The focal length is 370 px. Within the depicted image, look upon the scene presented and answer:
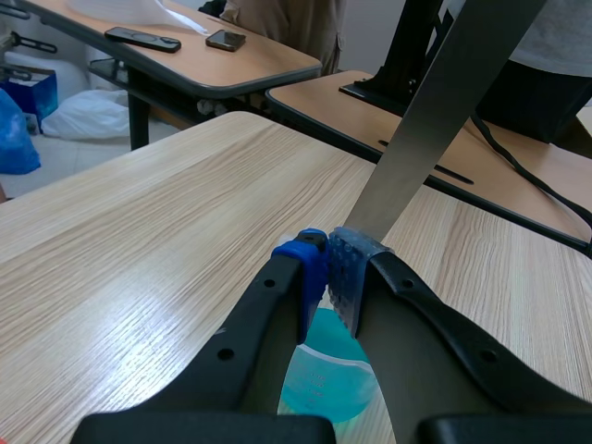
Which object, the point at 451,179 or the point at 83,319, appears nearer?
the point at 83,319

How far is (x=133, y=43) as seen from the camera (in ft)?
2.71

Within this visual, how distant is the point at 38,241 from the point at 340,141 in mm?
479

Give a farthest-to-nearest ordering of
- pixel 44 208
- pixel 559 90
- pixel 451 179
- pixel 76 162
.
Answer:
1. pixel 76 162
2. pixel 559 90
3. pixel 451 179
4. pixel 44 208

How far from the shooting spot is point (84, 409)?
0.23 meters

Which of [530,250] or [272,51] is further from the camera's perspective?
[272,51]

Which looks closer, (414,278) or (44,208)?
(414,278)

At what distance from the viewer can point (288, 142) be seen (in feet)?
1.90

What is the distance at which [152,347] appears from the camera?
0.27 m

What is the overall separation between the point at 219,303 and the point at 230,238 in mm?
86

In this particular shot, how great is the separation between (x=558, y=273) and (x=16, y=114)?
6.456ft

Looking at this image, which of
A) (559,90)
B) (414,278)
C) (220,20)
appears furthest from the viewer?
(220,20)

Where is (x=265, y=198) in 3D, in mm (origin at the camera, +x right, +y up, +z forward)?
(-41, 38, 446)

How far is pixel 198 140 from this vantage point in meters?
0.53

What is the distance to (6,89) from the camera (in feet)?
5.76

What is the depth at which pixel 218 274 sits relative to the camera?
13.25 inches

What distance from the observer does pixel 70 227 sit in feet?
1.12

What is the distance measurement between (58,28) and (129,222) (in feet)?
2.80

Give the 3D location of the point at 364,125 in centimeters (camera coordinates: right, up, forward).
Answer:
(12.7, 20.3, 70.5)

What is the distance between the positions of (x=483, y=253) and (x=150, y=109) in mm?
1366

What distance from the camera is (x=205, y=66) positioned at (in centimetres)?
81.0

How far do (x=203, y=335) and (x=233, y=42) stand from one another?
900 mm

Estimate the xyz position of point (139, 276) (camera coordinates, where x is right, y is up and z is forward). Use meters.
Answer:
(-0.140, -0.041, 0.316)
